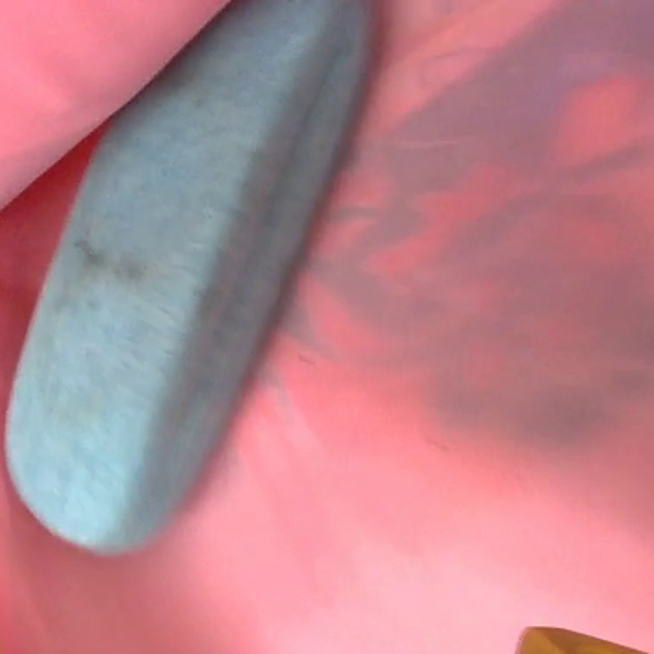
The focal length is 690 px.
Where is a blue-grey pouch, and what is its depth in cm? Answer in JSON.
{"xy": [188, 261], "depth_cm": 15.9}
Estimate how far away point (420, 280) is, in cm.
15.3
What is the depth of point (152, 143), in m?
0.168
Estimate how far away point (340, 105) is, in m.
0.161
